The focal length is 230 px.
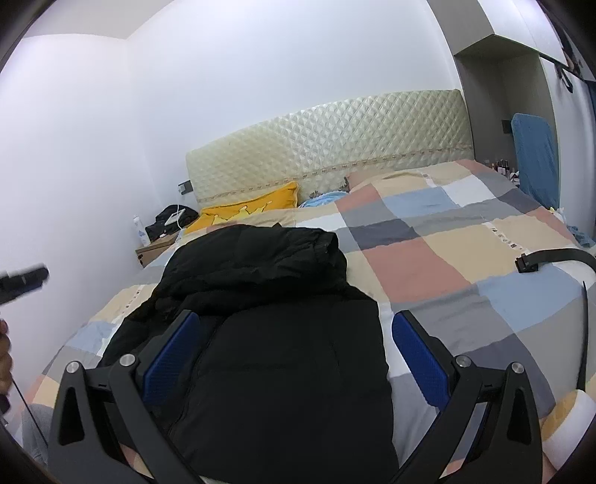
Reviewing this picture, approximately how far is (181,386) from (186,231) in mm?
1039

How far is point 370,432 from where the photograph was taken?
167 millimetres

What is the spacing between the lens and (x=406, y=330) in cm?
9.2

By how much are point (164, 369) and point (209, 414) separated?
0.226m

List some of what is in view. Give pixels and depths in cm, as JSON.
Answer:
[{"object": "headboard", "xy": [327, 142], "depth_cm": 112.3}, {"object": "bed", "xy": [428, 268], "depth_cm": 44.9}]

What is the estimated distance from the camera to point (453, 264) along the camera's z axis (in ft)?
1.409

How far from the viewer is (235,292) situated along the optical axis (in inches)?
16.74

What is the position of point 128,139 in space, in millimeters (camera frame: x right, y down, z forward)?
(-1295, -825, 1287)

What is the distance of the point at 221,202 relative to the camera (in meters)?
1.376

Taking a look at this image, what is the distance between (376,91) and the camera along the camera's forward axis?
101.2 cm

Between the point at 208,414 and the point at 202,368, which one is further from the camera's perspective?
the point at 202,368

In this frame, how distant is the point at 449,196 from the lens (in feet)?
2.362

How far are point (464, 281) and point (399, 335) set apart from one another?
0.395 m

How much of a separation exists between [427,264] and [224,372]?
0.466 metres

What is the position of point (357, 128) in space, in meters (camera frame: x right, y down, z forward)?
(0.322, -0.610, 1.055)

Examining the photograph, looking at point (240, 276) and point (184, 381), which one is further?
point (240, 276)

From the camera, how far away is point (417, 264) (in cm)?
47.4

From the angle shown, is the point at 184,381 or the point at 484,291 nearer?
the point at 184,381
